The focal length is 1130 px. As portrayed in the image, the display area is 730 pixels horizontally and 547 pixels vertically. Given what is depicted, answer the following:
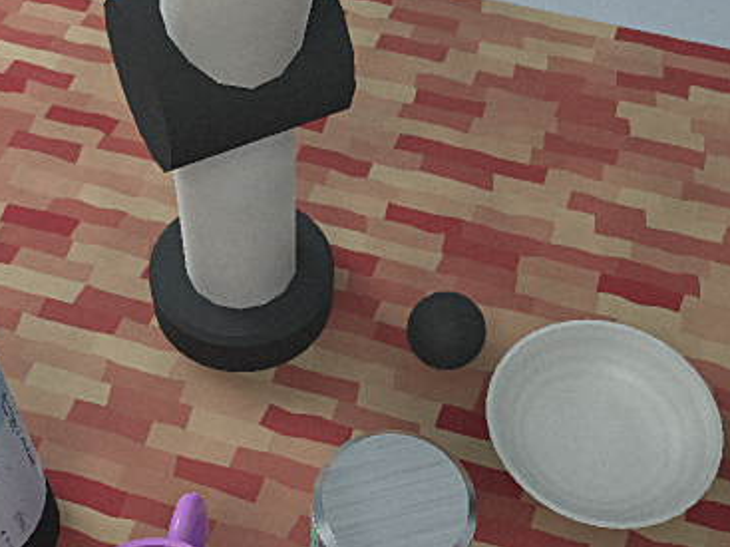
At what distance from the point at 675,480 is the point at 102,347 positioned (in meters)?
0.312

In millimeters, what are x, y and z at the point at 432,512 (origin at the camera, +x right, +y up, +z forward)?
(26, -94, 447)

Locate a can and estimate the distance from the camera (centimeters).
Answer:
[386,546], 43.8 centimeters

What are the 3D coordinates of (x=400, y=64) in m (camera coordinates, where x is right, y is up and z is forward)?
(0.023, 0.139, 0.759)

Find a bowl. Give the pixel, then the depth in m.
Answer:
[605, 424], 0.608 m

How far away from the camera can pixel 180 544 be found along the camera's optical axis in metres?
0.458

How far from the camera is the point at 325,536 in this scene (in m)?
0.442

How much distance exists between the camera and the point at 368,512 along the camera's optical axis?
0.446 meters

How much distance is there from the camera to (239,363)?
60.5 centimetres

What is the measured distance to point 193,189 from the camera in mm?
529

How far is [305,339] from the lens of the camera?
2.014ft

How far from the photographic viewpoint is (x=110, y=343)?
62.4 cm

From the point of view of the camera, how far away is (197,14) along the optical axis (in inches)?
16.31
